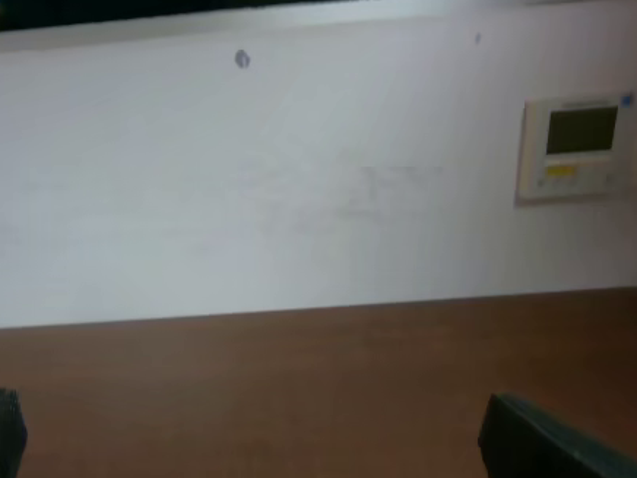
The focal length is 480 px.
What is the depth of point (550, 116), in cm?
56.5
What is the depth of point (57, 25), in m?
0.58
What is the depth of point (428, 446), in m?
0.41
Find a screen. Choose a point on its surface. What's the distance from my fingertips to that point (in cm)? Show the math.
Where the fingertips would meet: pixel (250, 415), depth ≈ 9.5 cm
Screen: pixel (579, 145), depth ≈ 57.5 cm
Forward = object depth − fingertip depth = 57.5 − 9.5 = 48.0 cm
Right of the fingertips ≈ 40.2 cm
Down from the fingertips ≈ -15.2 cm
Distance = √(forward² + right² + down²) = √(48.0² + 40.2² + (-15.2)²) = 64.4 cm
